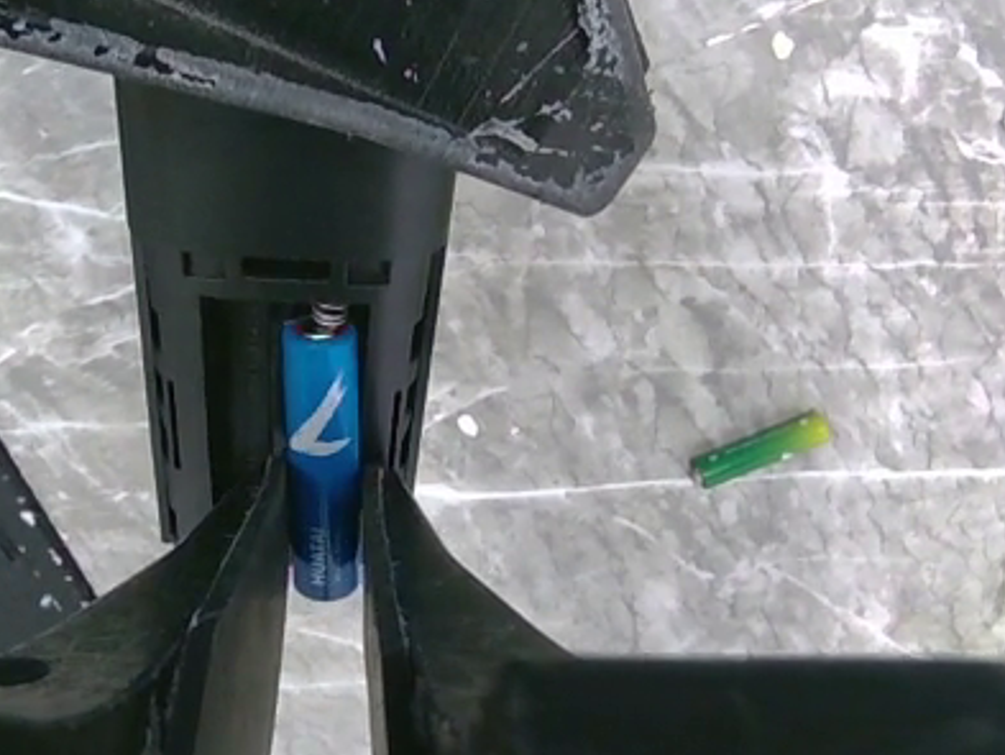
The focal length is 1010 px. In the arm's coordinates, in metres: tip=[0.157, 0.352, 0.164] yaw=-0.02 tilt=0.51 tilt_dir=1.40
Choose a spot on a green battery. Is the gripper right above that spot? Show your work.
Green battery: at (806, 431)
Going straight down, the gripper lands at: (320, 485)
Offset right in the picture ≈ 0.161 m
Offset up in the picture ≈ -0.067 m, after correcting for the viewing angle (in raw pixels, the point is above the landing spot)
Picture right, in the arm's axes = (cos(yaw), sin(yaw)) = (cos(-0.02), sin(-0.02)) = (1.000, -0.020)
Picture up, in the arm's axes = (-sin(yaw), cos(yaw)) = (0.020, 1.000)
Move = offset right * picture right + offset up * picture up = 0.161 * (1.000, -0.020) + (-0.067) * (0.020, 1.000) = (0.160, -0.070) m
Goal = tip + move = (0.157, 0.352) + (0.160, -0.070) = (0.317, 0.282) m
Length of the move = sqrt(0.160^2 + (-0.070)^2) = 0.175 m
Lined up (within 0.02 m)? 0.175 >= 0.02, so no
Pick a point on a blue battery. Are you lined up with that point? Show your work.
Blue battery: at (318, 346)
Going straight down, the gripper lands at: (320, 485)
Offset right in the picture ≈ 0.000 m
Offset up in the picture ≈ 0.025 m
Picture right, in the arm's axes = (cos(yaw), sin(yaw)) = (cos(-0.02), sin(-0.02)) = (1.000, -0.020)
Picture up, in the arm's axes = (-sin(yaw), cos(yaw)) = (0.020, 1.000)
Move = offset right * picture right + offset up * picture up = 0.000 * (1.000, -0.020) + 0.025 * (0.020, 1.000) = (0.001, 0.025) m
Goal = tip + move = (0.157, 0.352) + (0.001, 0.025) = (0.158, 0.377) m
Length of the move = sqrt(0.001^2 + 0.025^2) = 0.025 m
Lined up (within 0.02 m)? 0.025 >= 0.02, so no
